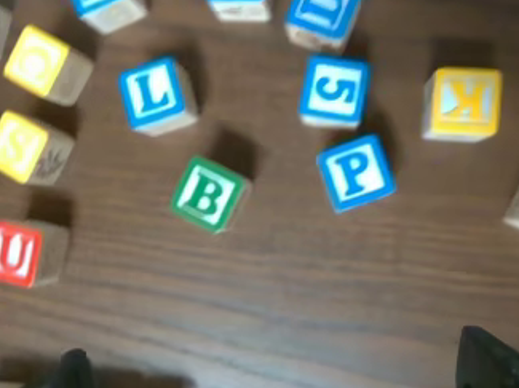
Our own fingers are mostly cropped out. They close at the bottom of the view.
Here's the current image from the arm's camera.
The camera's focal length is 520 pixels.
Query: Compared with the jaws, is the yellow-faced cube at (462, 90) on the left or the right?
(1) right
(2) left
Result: (1) right
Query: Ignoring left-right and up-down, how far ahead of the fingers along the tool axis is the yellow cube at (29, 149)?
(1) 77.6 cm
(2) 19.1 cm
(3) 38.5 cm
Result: (2) 19.1 cm
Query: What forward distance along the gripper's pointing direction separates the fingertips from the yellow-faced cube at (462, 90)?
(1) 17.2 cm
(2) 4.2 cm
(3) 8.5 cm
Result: (1) 17.2 cm
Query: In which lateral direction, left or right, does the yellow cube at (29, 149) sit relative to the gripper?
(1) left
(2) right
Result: (1) left
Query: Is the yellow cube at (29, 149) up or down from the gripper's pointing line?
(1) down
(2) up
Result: (1) down
